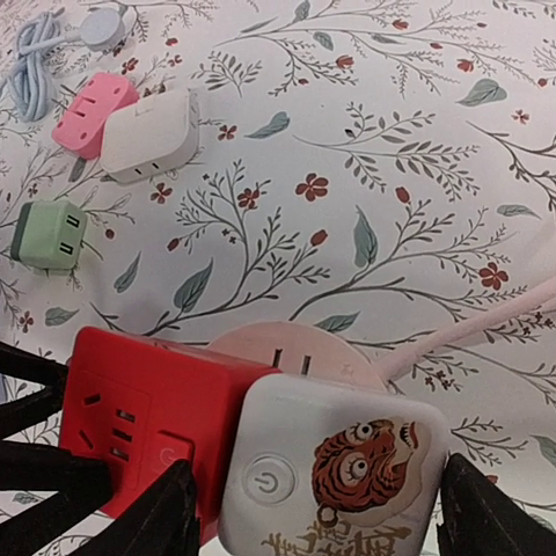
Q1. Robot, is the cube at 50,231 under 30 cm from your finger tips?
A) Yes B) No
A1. A

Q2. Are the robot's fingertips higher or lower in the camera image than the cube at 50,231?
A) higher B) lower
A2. B

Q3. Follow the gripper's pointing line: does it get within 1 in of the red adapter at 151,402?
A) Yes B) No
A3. B

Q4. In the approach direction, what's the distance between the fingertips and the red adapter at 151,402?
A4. 16 mm

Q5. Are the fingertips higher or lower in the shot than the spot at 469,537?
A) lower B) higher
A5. B

